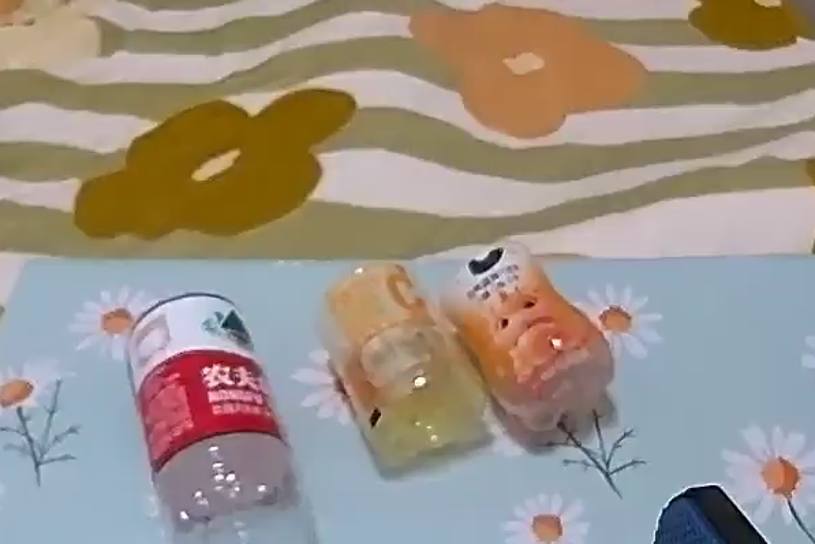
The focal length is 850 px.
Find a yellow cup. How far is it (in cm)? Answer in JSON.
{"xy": [406, 373], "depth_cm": 37.4}
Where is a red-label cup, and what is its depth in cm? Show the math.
Pixel: (212, 427)
Endpoints: (148, 459), (280, 420)
Span in the image = sqrt((280 - 148)**2 + (459 - 420)**2) = 138 px
Real span ~ 6.0 cm
Distance from the camera = focal length * real span / span in the image = 850 * 6.0 / 138 = 37.0 cm
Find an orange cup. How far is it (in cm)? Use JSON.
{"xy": [523, 338], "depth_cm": 38.5}
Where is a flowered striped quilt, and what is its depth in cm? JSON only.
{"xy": [313, 66], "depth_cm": 97.4}
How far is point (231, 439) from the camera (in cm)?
34.9
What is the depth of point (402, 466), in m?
0.400
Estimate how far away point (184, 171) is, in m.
0.892
